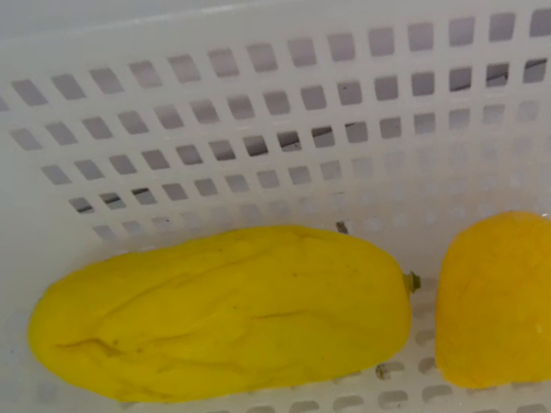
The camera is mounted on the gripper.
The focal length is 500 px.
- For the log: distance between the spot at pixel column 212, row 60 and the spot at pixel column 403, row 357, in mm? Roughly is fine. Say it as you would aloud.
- One hundred thirteen millimetres.
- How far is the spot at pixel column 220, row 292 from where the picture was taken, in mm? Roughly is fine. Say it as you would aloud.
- One hundred fifty-three millimetres.
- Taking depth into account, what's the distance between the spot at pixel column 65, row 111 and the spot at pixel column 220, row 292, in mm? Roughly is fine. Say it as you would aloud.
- Sixty-one millimetres.
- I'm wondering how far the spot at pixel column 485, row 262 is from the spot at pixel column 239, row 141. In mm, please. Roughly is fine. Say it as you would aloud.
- Seventy-nine millimetres.
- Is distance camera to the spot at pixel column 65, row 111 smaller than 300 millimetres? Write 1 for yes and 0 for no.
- 1
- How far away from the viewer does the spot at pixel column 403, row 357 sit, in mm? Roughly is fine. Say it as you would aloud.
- One hundred seventy-seven millimetres.
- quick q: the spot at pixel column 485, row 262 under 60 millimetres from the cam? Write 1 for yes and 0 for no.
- 0
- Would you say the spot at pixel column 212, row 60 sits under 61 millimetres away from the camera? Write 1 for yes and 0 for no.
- 0
